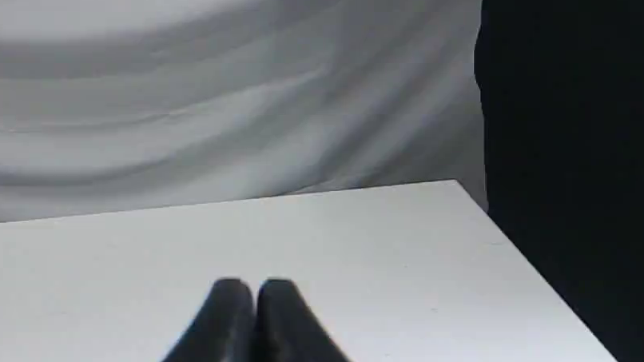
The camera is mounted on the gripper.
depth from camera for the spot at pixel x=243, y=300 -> approximately 11 cm
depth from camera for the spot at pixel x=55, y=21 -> approximately 111 cm
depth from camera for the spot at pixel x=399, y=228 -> approximately 64 cm
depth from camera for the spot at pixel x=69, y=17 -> approximately 111 cm
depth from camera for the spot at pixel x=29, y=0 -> approximately 110 cm
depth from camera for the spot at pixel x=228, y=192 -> approximately 133 cm
